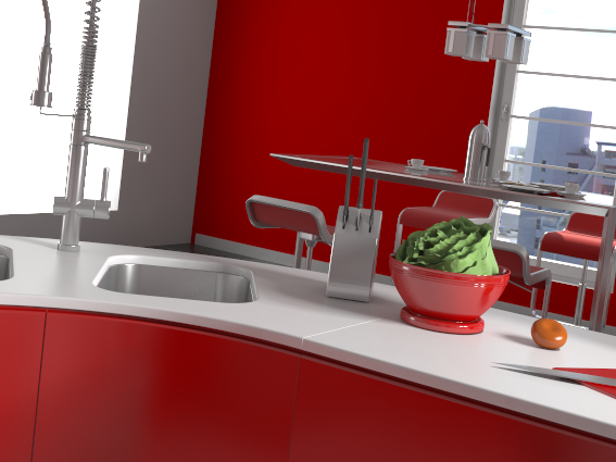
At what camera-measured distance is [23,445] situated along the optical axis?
1.70m

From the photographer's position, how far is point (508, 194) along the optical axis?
13.5ft

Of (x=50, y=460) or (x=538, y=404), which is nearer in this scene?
(x=538, y=404)

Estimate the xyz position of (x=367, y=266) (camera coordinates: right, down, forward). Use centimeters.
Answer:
(12, 7, 194)

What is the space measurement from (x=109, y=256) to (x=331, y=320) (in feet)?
2.02

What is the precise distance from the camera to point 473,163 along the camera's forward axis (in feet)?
14.9

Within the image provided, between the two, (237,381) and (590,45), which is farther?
(590,45)

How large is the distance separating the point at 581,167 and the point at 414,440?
17.1ft

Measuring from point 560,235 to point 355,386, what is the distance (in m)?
3.77

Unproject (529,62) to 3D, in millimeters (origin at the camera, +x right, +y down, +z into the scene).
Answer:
(1517, -1153, 6537)

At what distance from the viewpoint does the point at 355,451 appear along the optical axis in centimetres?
155

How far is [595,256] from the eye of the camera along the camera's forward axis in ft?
16.1

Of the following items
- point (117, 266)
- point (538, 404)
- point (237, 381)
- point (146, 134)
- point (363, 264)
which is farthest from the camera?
point (146, 134)

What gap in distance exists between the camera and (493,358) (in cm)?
162

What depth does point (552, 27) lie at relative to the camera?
21.1 feet

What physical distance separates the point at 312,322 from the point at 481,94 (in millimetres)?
5153

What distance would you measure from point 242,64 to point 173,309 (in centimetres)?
622

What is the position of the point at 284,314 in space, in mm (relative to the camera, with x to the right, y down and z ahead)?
(-43, 150, 1751)

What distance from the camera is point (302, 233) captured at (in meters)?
4.18

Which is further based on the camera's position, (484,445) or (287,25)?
(287,25)

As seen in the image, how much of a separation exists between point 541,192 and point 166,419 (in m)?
2.79

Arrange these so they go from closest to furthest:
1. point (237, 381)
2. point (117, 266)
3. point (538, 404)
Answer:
point (538, 404)
point (237, 381)
point (117, 266)

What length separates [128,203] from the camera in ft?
24.2
